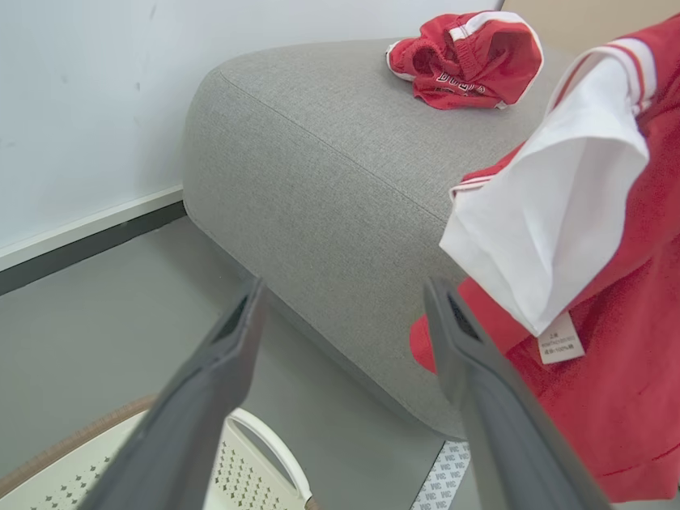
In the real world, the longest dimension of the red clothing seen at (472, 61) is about 7 inches.
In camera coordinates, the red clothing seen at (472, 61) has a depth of 17 inches.
